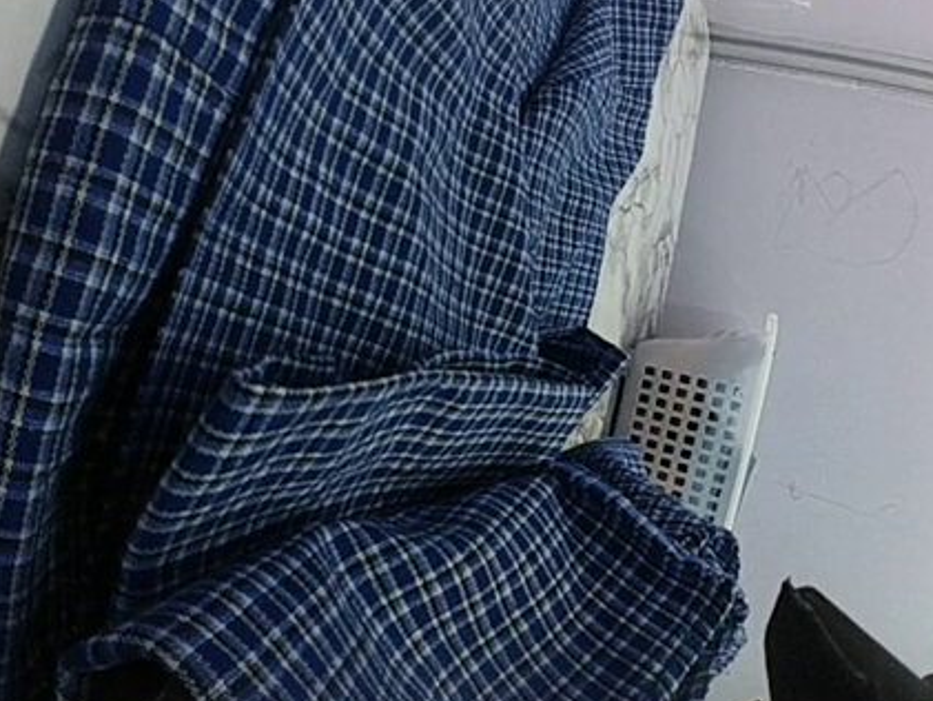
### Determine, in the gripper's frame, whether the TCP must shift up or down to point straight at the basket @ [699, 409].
down

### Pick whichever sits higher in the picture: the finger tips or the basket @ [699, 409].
the basket @ [699, 409]

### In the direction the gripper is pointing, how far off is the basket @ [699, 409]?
about 356 millimeters

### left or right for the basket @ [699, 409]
right

